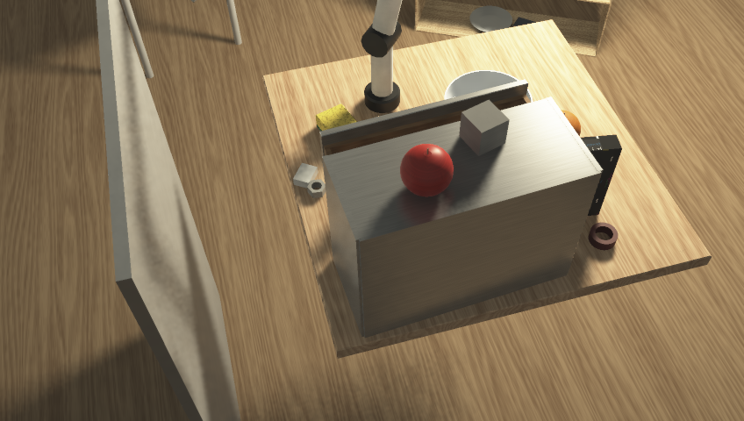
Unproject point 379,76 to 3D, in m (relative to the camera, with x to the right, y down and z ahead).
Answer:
(0.015, -0.274, 1.532)

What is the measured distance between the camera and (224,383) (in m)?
1.824

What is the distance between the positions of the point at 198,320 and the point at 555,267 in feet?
2.468

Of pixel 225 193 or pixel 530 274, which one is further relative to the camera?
pixel 225 193

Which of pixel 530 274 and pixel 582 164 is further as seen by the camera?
pixel 530 274

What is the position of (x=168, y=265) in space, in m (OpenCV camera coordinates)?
(-0.354, 0.095, 1.298)

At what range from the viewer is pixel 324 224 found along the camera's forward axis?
141.5 cm

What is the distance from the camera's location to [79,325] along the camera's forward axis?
7.398 ft

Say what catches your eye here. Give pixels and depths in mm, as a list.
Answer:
- block (304,174): 1469 mm
- cube (483,127): 1106 mm

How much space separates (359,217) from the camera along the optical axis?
1071mm

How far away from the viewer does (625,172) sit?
1481 mm

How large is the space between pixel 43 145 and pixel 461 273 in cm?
205.1

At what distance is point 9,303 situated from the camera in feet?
7.570

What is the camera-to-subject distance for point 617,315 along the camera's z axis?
2.242 metres

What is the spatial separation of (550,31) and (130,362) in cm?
147.7

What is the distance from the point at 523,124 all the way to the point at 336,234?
1.143 ft

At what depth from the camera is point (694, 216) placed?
2.466 m

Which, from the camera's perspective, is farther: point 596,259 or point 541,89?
point 541,89
